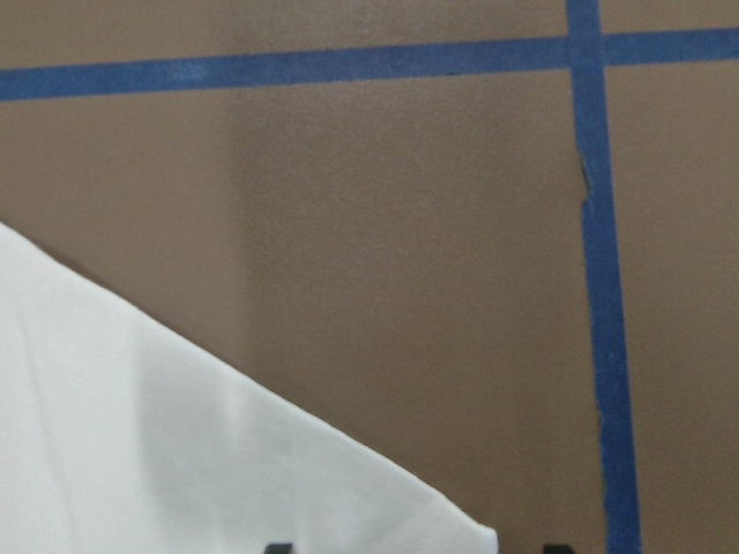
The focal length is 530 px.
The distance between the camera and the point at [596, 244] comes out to 15.8 cm.
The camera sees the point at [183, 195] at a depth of 16.0 cm.
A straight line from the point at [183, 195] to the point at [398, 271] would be 6.9 cm long.
